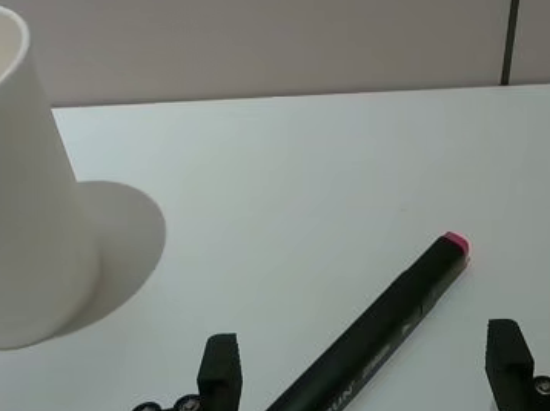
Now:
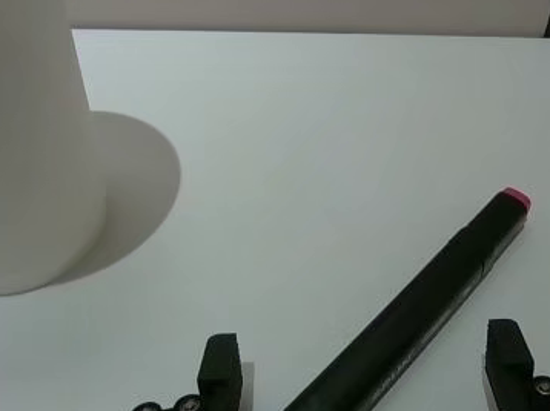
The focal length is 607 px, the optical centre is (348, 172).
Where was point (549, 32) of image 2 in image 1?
[504, 80]
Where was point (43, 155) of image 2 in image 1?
[35, 230]
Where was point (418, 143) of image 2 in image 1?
[377, 192]
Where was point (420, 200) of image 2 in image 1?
[375, 245]
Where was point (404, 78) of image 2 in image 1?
[367, 131]
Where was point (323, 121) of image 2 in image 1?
[292, 176]
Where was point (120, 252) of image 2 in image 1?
[111, 304]
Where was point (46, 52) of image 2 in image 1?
[32, 148]
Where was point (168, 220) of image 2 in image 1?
[153, 273]
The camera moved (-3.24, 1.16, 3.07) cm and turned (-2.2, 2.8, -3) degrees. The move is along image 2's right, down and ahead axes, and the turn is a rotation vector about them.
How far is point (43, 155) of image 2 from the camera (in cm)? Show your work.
Same point in image 1: (35, 230)
Lens distortion: small
Without the rotation = (35, 230) rotated by (2.2, -2.8, 3) degrees = (-5, 190)
Shift in x = -5 - 43 = -48 px
Pixels from centre = -5 - 348 = -353 px
Depth = (focal length * move right - pixels from centre * move ahead) / shift = (607 * (-3.24) - (-353) * 3.07) / (-48) = (-1966.68 - (-1083.71)) / (-48) = -882.97 / (-48) = 18.4 cm
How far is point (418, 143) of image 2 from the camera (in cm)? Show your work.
Same point in image 1: (377, 192)
Lens distortion: small
Without the rotation = (377, 192) rotated by (2.2, -2.8, 3) degrees = (347, 169)
Shift in x = 347 - 418 = -71 px
Pixels from centre = 347 - 348 = -1 px
Depth = (focal length * move right - pixels from centre * move ahead) / shift = (607 * (-3.24) - (-1) * 3.07) / (-71) = (-1966.68 - (-3.07)) / (-71) = -1963.61 / (-71) = 27.7 cm
